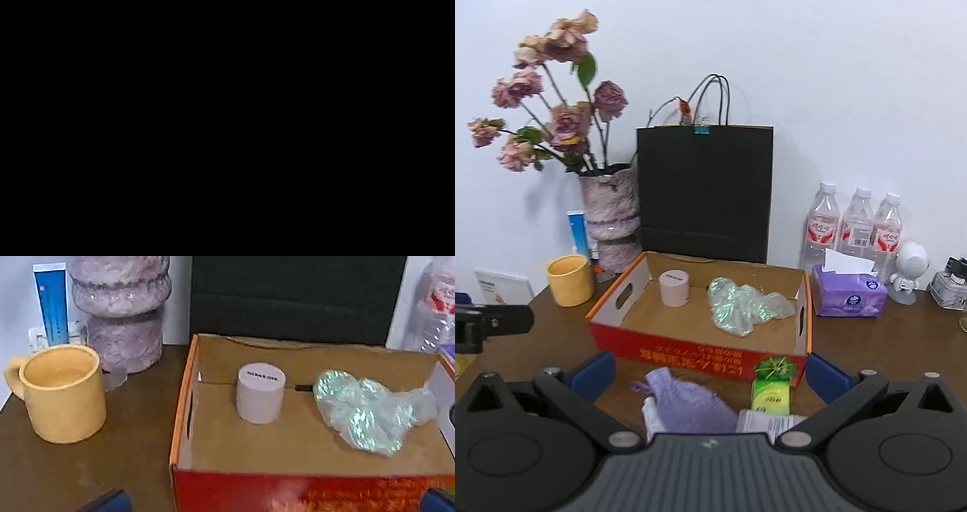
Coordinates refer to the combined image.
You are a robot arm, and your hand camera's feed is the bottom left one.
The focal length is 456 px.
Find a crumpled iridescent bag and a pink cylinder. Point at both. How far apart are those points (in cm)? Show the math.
Crumpled iridescent bag: pixel (366, 412), depth ≈ 49.6 cm
Pink cylinder: pixel (261, 394), depth ≈ 50.3 cm
Gap in the image plane ≈ 11.8 cm
Depth gap = 50.3 - 49.6 = 0.7 cm
Straight-line distance = √(gap in the image plane² + depth gap²) = √(11.8² + 0.7²) = 11.8 cm
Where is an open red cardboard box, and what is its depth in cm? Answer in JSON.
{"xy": [330, 495], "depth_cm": 39.3}
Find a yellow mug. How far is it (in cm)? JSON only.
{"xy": [63, 394], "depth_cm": 43.0}
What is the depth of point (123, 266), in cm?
49.0
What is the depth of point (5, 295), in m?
0.62
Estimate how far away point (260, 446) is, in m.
0.50
